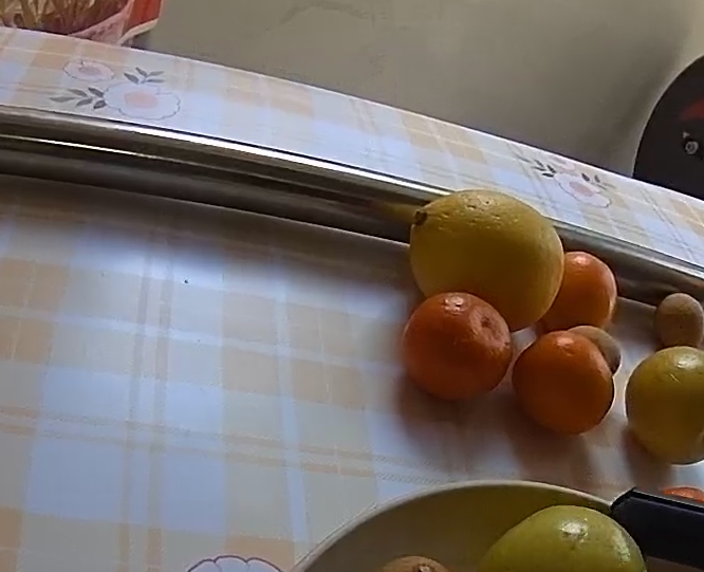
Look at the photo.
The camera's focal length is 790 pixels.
distant one of the spot at (x=674, y=542), the spot at (x=608, y=229) ... spot at (x=608, y=229)
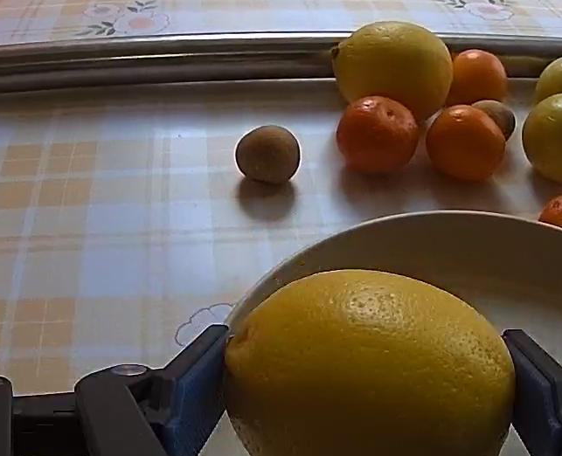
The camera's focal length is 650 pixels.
distant one of the spot at (x=28, y=353), the spot at (x=146, y=96) ... spot at (x=146, y=96)
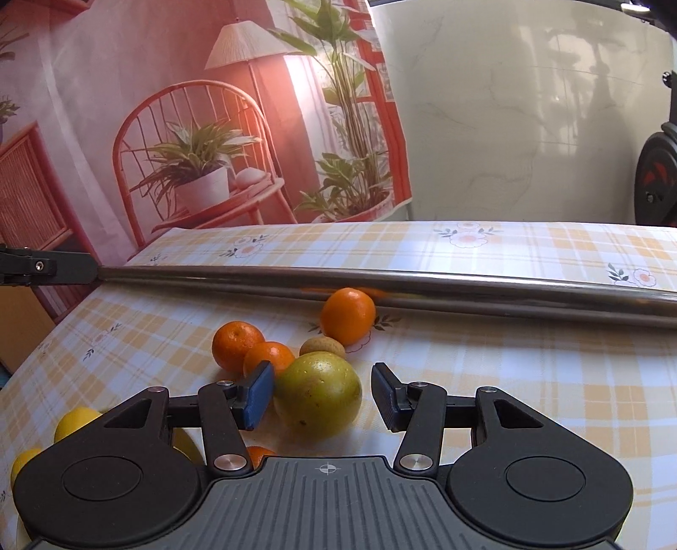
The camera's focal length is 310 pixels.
distant one of the spot at (x=265, y=257), the spot at (x=121, y=282) ... spot at (x=121, y=282)
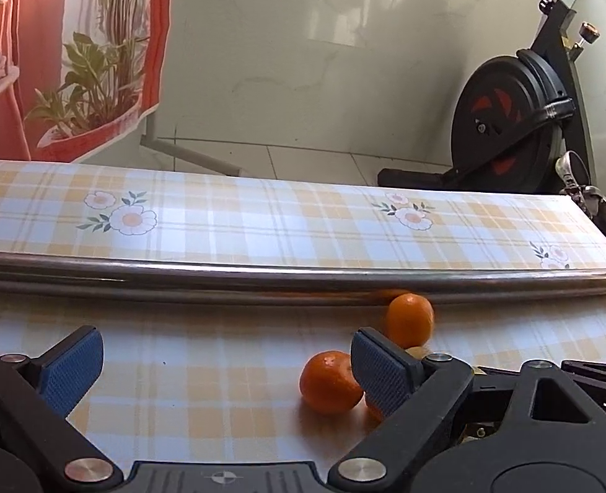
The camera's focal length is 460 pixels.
distant one of the spot at (x=285, y=433), the spot at (x=25, y=26) ... spot at (x=25, y=26)
